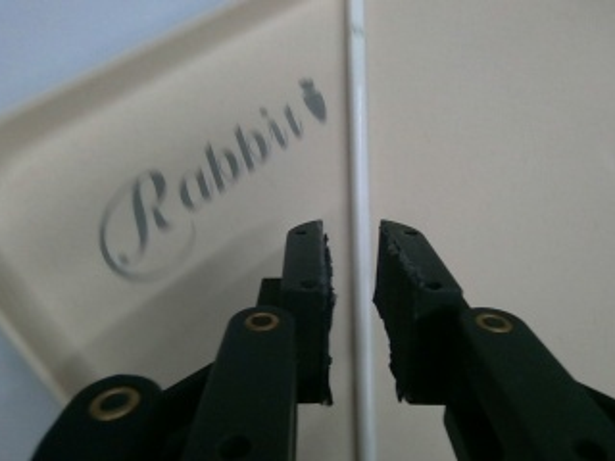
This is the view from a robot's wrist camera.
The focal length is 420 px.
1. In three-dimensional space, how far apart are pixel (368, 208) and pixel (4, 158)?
Approximately 12.5 cm
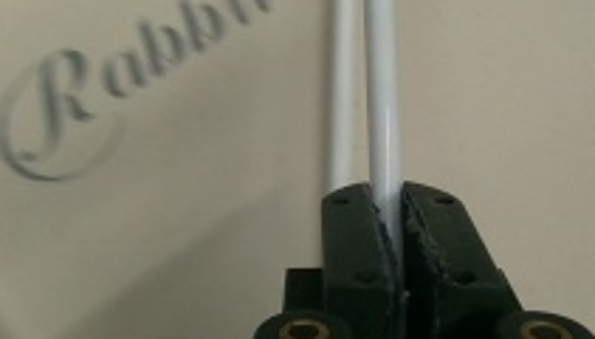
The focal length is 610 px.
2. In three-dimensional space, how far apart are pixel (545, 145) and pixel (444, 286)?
Approximately 12.4 cm
